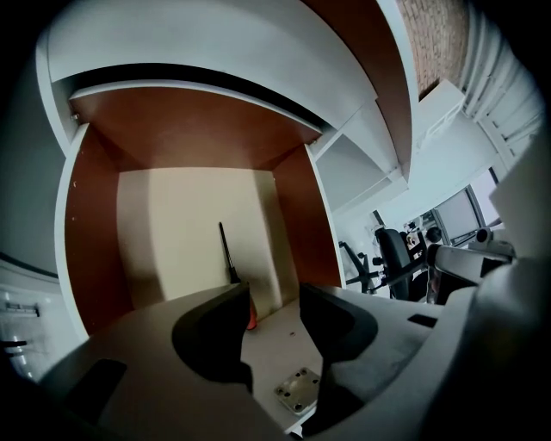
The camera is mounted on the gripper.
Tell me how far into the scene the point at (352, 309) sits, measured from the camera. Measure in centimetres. The camera is 5.0 cm from the point at (352, 309).
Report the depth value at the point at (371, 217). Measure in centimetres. The point at (371, 217) sits about 197.6 cm away.
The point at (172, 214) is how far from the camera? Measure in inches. Approximately 6.8 in.
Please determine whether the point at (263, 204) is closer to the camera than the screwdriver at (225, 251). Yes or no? no
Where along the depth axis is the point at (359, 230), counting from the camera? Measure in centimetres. Roughly 155.2 cm.
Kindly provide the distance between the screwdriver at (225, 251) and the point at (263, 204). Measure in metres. They're about 0.117 m apart.
